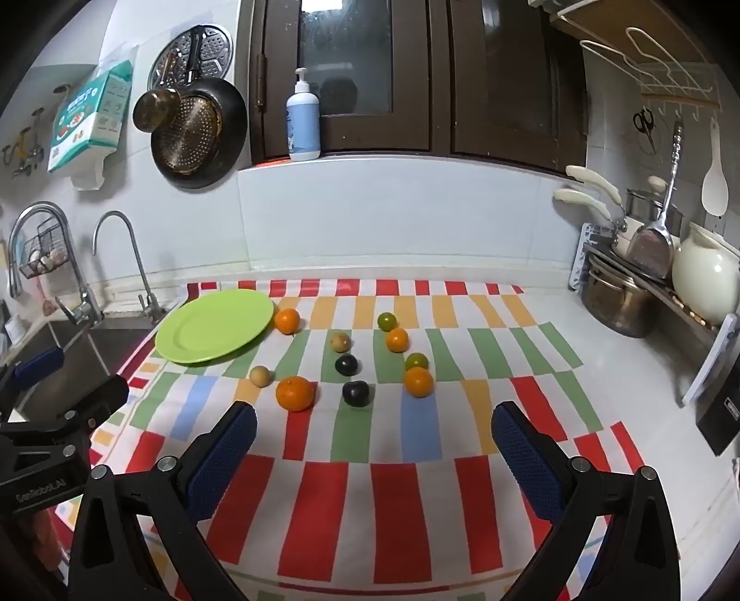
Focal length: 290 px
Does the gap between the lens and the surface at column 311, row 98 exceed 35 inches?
No.
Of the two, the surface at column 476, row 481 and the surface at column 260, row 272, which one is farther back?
The surface at column 260, row 272.
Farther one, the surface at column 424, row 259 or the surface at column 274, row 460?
The surface at column 424, row 259.
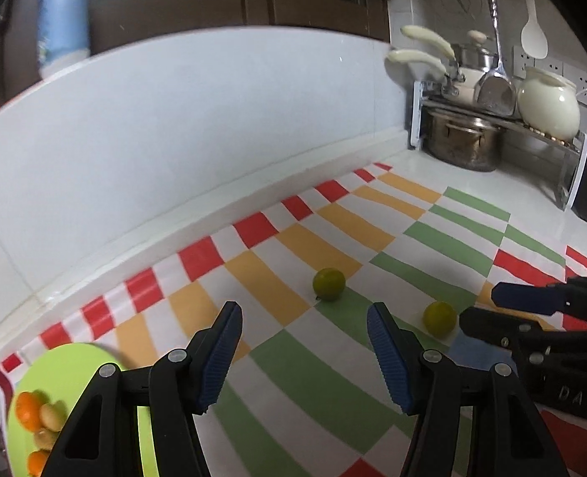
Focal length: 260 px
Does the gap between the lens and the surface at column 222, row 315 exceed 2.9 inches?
Yes.
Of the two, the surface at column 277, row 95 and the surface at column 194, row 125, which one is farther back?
The surface at column 277, row 95.
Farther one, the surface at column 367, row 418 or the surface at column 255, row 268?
The surface at column 255, row 268.
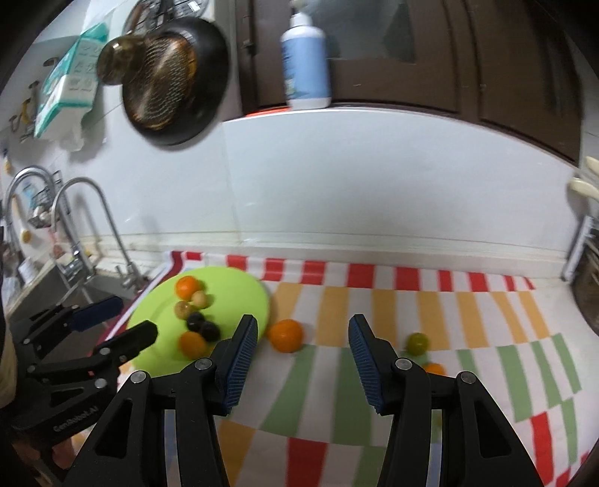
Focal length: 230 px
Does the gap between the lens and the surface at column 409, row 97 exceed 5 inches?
Yes.
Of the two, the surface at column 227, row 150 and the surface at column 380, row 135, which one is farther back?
The surface at column 227, row 150.
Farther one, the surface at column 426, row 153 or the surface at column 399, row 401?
The surface at column 426, row 153.
